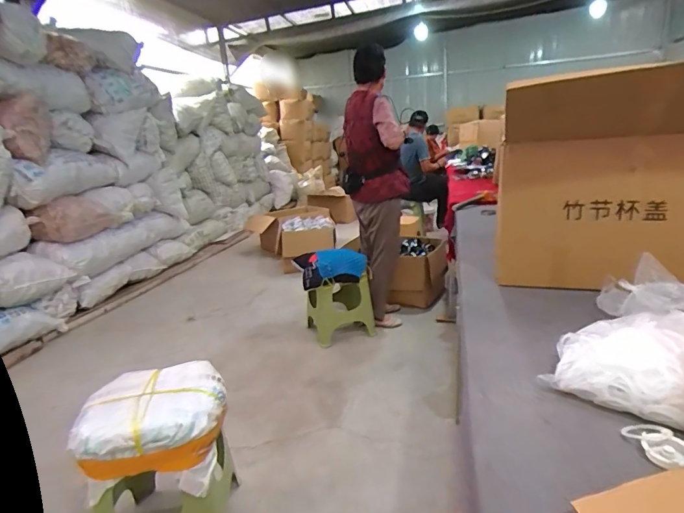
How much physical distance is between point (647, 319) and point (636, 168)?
0.454 m

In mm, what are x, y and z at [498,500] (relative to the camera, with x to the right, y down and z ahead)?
(189, 295, 517)

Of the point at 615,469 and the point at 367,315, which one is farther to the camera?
the point at 367,315

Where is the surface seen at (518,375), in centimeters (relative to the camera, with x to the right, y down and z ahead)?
(32.5, 21.8, 78.5)

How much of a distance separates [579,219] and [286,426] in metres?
1.389

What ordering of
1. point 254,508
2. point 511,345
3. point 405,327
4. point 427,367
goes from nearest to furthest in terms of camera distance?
1. point 511,345
2. point 254,508
3. point 427,367
4. point 405,327

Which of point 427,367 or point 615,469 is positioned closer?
point 615,469

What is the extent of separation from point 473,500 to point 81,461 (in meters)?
1.039

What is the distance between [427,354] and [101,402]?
1592mm

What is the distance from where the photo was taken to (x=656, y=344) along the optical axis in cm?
64.7

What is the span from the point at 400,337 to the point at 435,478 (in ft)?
3.575

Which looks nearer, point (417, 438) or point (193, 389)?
point (193, 389)

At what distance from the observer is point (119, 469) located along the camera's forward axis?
1.094m

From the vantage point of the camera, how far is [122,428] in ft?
3.642

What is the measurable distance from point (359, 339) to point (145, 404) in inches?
62.53

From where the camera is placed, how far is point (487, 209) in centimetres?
222.6

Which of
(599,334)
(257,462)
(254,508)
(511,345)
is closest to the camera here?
(599,334)

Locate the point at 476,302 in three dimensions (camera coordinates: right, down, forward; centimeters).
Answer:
(36.2, 12.3, 114.8)

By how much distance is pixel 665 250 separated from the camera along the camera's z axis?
1.052 m

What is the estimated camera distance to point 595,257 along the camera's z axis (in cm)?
111.6

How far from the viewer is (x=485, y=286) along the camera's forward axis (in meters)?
1.205

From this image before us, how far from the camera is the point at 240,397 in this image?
2.035 meters

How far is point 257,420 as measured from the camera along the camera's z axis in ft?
6.132
